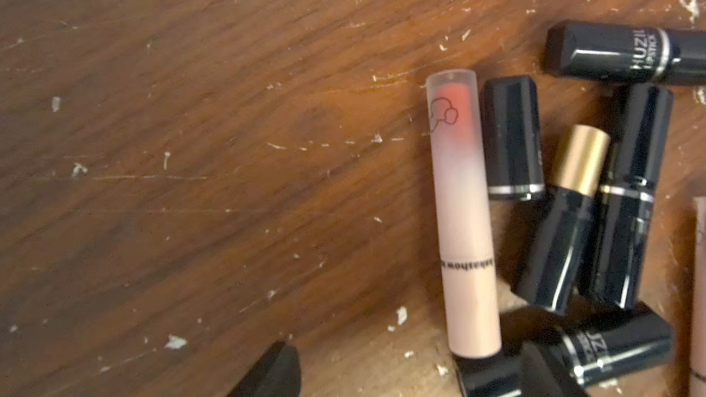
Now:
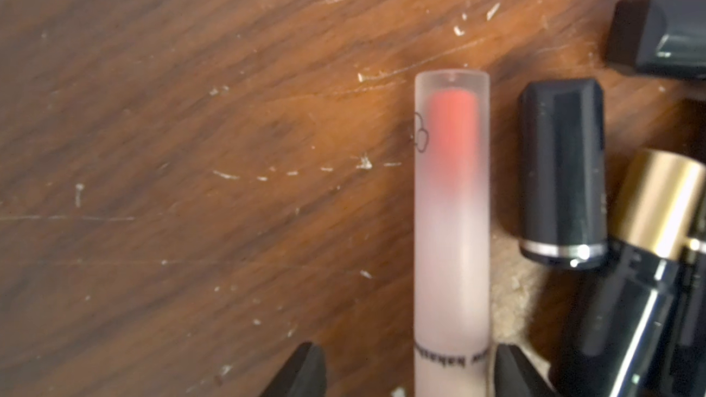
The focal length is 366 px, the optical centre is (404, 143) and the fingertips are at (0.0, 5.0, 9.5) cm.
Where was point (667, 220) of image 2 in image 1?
[586, 170]
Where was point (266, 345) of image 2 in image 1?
[303, 274]
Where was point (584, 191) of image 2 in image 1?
[526, 149]
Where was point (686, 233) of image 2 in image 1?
[599, 179]
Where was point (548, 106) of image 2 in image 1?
[503, 94]
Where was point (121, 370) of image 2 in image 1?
[191, 294]
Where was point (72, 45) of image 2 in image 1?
[168, 53]
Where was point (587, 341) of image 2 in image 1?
[537, 254]
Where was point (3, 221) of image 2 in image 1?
[107, 179]
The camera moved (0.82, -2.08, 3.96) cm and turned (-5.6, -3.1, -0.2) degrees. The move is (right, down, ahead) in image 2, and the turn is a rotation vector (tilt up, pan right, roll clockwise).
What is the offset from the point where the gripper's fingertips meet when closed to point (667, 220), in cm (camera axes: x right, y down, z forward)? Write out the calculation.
Same point in image 1: (586, 170)
Lens distortion: small
With the camera's turn undone = (586, 170) rotated by (5.6, 3.1, 0.2) degrees = (611, 135)
Shift in y = 135 - 220 = -85 px
Pixels from centre = 135 - 143 = -8 px
Depth = (focal length * move down - pixels from centre * move ahead) / shift = (366 * (-2.08) - (-8) * 3.96) / (-85) = (-761.28 - (-31.68)) / (-85) = -729.6 / (-85) = 8.6 cm
Right of the camera = (x - centre x) * depth / focal length = (667 - 404) * 8.6 / 366 = 6.2 cm
Down from the camera = (y - centre y) * depth / focal length = (220 - 143) * 8.6 / 366 = 1.8 cm
Offset = (right, down, depth) - fingertips = (6.2, 1.8, 8.6) - (0.0, 5.0, 9.5) = (6.2, -3.2, -0.9) cm
Between the fingers? no
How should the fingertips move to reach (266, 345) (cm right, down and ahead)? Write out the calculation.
Same point in image 1: (303, 274)
Lens distortion: small
With the camera's turn undone = (303, 274) rotated by (5.6, 3.1, 0.2) degrees = (326, 233)
Shift in y = 233 - 345 = -112 px
Pixels from centre = 233 - 143 = 90 px
Depth = (focal length * move down - pixels from centre * move ahead) / shift = (366 * (-2.08) - 90 * 3.96) / (-112) = (-761.28 - 356.4) / (-112) = -1117.68 / (-112) = 10.0 cm
Right of the camera ≈ -3.8 cm
Down from the camera ≈ 5.1 cm
Offset = (right, down, depth) - fingertips = (-3.8, 5.1, 10.0) - (0.0, 5.0, 9.5) = (-3.8, 0.1, 0.5) cm
Between the fingers? maybe
